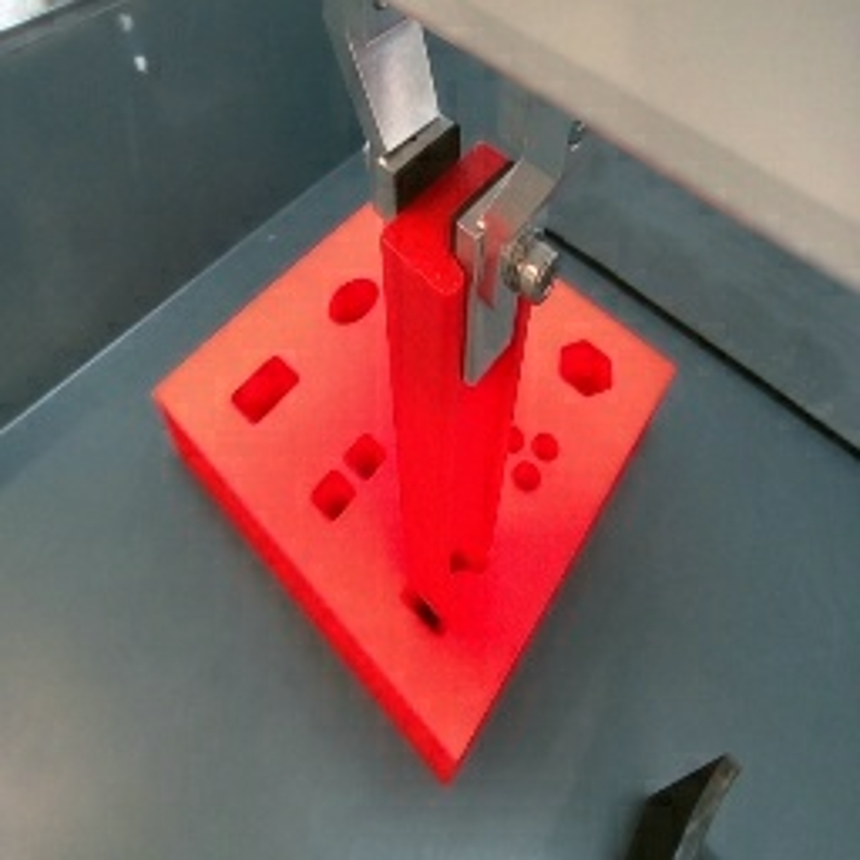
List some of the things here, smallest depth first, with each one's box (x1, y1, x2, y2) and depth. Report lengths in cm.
1. black plastic part: [628, 756, 739, 860]; 21.7 cm
2. red board with holes: [155, 208, 672, 779]; 29.8 cm

